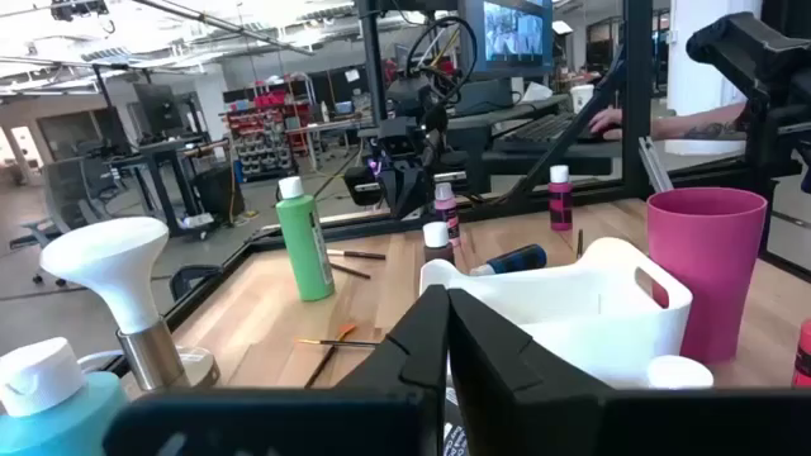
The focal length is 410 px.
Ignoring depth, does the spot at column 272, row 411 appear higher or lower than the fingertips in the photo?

lower

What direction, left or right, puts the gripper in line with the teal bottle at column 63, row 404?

left

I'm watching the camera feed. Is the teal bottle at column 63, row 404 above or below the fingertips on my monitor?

below

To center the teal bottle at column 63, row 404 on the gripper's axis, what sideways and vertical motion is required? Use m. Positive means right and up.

[-0.175, -0.089]

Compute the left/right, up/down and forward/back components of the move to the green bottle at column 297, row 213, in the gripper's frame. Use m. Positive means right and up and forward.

[-0.130, -0.075, 0.319]

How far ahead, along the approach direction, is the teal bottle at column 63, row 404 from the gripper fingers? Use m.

0.057

